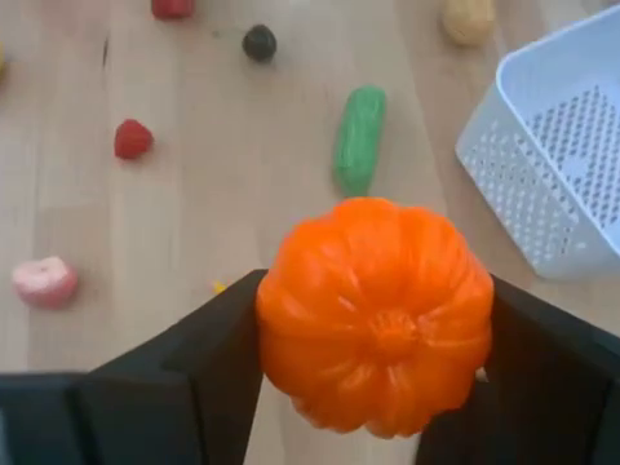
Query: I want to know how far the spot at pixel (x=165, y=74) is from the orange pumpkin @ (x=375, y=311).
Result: about 29.8 cm
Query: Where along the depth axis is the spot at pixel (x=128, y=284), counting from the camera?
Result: about 27.1 cm
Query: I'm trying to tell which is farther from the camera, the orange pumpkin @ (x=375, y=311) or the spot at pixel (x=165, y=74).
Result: the spot at pixel (x=165, y=74)
